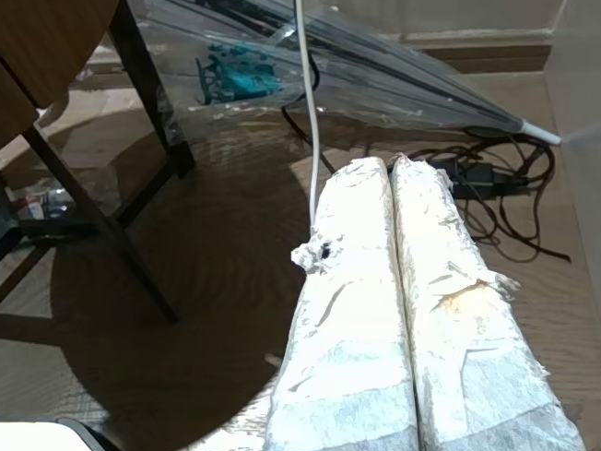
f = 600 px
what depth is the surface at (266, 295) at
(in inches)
30.1 in
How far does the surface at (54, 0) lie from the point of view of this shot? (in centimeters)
35.2 cm
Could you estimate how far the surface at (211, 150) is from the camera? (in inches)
33.9 in
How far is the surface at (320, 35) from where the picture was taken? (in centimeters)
74.8 cm
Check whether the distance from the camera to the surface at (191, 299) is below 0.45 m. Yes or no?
No
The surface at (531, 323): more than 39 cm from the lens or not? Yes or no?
Yes
